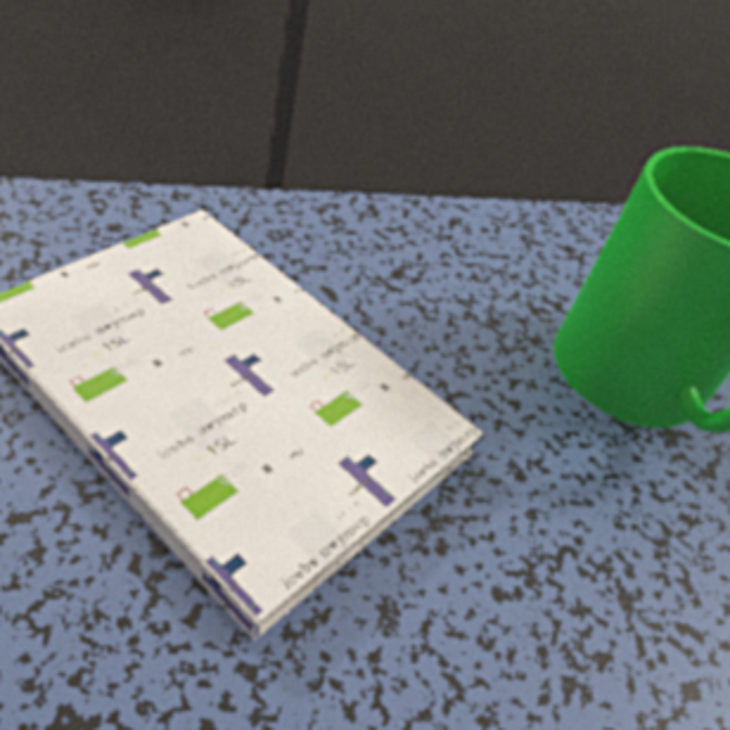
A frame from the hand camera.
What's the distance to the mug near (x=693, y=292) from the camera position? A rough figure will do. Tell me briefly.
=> It's roughly 354 millimetres from the lens.
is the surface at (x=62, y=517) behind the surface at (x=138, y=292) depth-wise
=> No.
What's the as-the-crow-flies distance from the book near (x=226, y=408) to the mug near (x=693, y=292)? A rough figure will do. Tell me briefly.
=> It's about 217 millimetres.
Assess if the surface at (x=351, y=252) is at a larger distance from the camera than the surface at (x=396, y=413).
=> Yes.
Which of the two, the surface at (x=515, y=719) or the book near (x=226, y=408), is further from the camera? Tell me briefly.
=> I think the book near (x=226, y=408).
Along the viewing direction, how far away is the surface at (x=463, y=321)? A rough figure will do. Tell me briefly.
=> 445 millimetres from the camera.
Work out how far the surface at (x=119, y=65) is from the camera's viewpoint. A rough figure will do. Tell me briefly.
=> I'd say 2134 millimetres.
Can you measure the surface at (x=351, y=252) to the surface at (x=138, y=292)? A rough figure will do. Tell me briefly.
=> Best guess: 140 millimetres.
